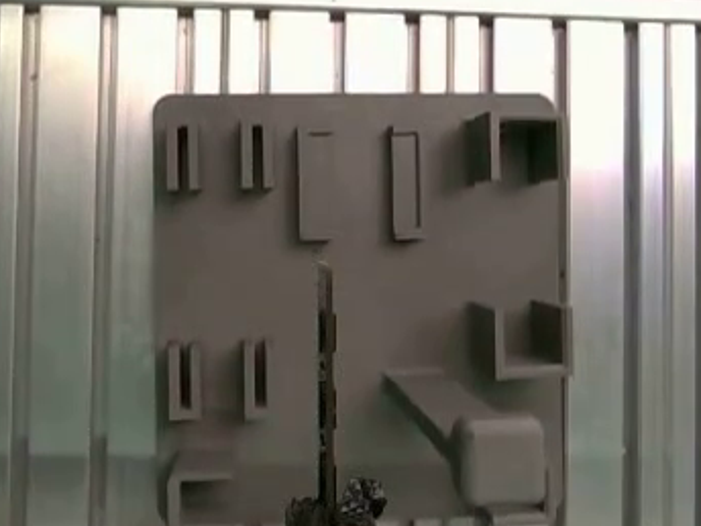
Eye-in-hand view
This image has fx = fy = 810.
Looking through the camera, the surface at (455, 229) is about 42.0 cm away.
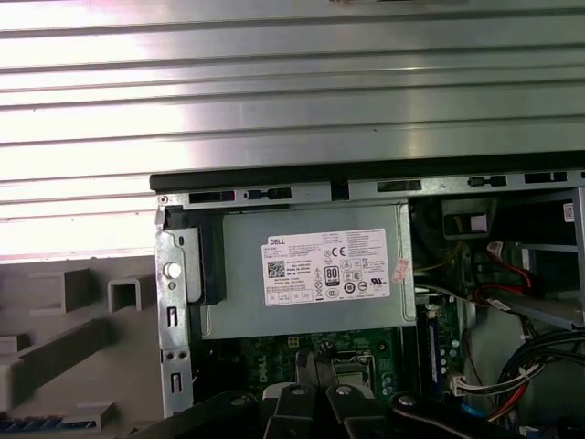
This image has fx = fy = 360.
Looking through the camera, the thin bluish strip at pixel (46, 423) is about 34.8 cm away.
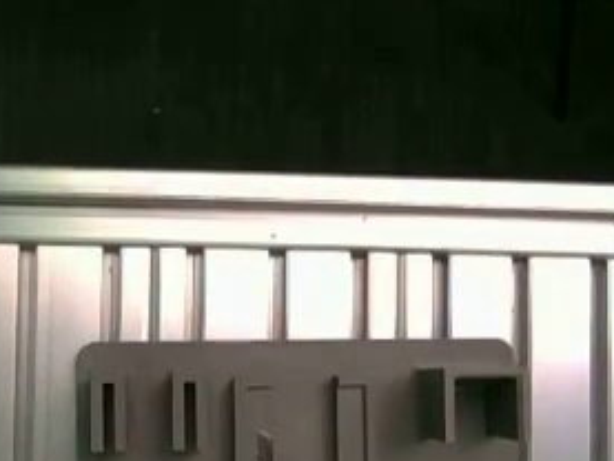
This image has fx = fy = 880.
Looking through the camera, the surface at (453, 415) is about 37.9 cm away.
